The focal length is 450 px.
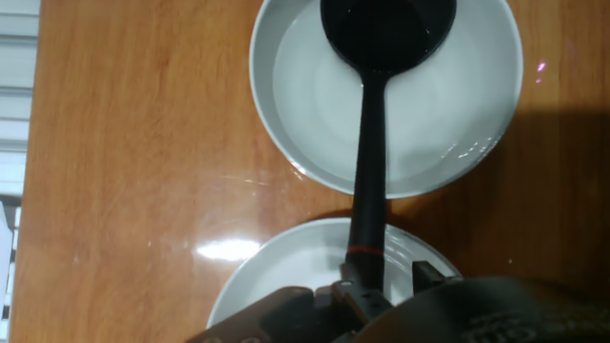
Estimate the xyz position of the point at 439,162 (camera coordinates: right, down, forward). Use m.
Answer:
(0.098, -0.007, 0.331)

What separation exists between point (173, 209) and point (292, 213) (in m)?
0.098

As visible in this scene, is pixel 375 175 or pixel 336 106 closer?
pixel 375 175

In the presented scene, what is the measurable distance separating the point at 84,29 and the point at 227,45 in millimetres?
122

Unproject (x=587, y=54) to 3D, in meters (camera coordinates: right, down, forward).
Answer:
(0.236, -0.098, 0.381)

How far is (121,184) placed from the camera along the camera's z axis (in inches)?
14.77

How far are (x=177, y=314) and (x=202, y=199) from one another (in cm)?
9.3

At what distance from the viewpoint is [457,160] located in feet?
1.011

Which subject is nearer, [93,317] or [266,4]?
[266,4]

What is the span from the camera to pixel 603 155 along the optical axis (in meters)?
0.373

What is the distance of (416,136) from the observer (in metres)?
0.357

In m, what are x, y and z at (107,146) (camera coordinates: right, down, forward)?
(-0.164, -0.021, 0.378)

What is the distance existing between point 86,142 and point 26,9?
0.129 meters

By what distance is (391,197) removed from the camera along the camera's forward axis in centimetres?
29.2

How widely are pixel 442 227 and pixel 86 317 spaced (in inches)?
11.59

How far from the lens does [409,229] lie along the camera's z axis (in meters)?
0.370

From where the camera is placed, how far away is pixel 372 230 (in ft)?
0.855

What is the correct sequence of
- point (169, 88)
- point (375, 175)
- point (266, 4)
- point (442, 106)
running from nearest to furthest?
point (375, 175), point (266, 4), point (442, 106), point (169, 88)

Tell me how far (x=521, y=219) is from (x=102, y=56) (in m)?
0.372

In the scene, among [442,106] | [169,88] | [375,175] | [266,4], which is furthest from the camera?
[169,88]

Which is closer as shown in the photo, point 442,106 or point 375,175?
point 375,175

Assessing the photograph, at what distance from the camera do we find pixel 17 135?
0.381 m

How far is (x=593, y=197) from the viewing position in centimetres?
37.0
